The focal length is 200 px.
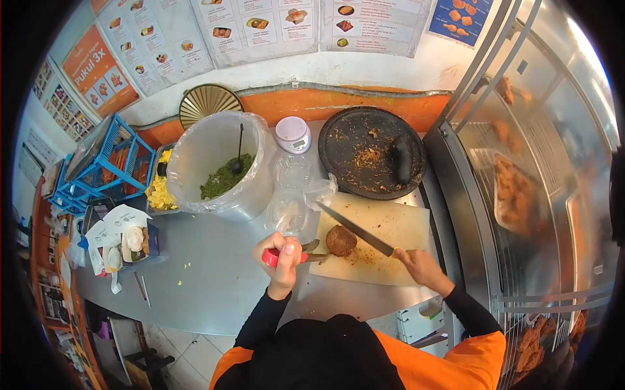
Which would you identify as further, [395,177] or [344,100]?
[344,100]

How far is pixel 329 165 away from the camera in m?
0.579

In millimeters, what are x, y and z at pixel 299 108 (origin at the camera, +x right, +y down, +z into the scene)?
(-71, -313, 670)

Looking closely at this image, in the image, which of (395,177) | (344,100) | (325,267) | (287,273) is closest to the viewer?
(287,273)

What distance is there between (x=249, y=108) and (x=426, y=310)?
53.21 inches

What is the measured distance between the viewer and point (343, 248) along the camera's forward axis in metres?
0.518

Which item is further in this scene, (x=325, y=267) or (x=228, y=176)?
(x=228, y=176)

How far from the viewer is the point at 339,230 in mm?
533

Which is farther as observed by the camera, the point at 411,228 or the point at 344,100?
the point at 344,100

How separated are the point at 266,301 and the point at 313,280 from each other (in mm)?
213

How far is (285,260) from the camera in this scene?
249mm

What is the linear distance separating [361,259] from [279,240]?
13.06 inches

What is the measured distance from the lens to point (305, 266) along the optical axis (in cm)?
53.3

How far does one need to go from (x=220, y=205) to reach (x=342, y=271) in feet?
1.160

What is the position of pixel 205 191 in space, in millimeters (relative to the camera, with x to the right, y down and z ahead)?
(-343, -14, 533)

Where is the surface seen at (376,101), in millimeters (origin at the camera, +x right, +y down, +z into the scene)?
(209, -347, 658)

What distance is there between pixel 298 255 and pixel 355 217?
1.020ft

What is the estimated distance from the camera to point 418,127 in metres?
0.818

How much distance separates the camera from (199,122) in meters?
0.432

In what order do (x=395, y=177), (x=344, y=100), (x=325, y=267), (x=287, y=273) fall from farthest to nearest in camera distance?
(x=344, y=100) > (x=395, y=177) > (x=325, y=267) > (x=287, y=273)

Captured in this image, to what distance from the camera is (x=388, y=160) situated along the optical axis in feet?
2.054

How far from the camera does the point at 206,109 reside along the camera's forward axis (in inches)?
20.54

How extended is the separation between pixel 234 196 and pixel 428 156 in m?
0.623
